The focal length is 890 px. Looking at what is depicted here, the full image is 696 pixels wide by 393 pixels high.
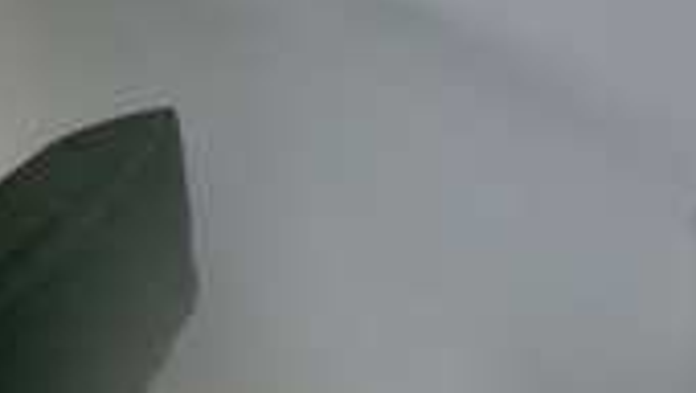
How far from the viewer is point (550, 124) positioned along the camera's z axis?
261 mm

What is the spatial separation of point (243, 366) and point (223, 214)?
5.4 centimetres

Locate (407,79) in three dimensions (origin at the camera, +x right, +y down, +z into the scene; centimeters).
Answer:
(2.0, -3.8, 29.2)

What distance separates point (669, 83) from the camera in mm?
262

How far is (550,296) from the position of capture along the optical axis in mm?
215

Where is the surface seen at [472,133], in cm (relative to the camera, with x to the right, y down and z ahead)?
(3.8, -1.9, 26.6)

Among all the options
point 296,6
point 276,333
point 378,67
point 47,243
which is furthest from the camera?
point 296,6

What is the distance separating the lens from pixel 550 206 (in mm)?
237

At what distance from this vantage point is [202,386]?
8.82 inches

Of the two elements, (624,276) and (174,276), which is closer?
(174,276)

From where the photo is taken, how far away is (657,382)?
192 mm

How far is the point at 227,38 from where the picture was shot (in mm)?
333

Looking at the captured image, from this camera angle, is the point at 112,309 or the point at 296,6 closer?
the point at 112,309

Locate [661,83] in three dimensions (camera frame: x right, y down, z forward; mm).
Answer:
(97, -34, 263)

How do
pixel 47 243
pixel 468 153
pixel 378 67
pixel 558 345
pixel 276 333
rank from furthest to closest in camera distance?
pixel 378 67 > pixel 468 153 > pixel 276 333 > pixel 558 345 > pixel 47 243

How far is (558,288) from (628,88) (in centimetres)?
8.1

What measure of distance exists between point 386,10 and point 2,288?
27.0 cm

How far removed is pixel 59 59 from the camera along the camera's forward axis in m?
0.346

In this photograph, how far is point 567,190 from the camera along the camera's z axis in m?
0.240

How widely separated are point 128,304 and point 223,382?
143 mm

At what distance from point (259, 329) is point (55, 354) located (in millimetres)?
159

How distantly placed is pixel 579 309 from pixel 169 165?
14.4 cm
